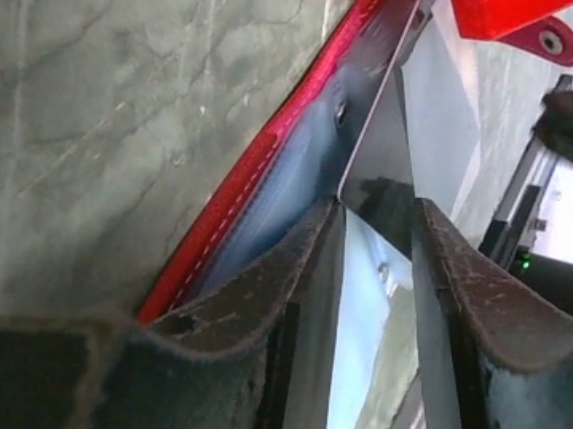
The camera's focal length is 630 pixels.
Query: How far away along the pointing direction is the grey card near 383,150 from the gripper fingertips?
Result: Roughly 1.7 cm.
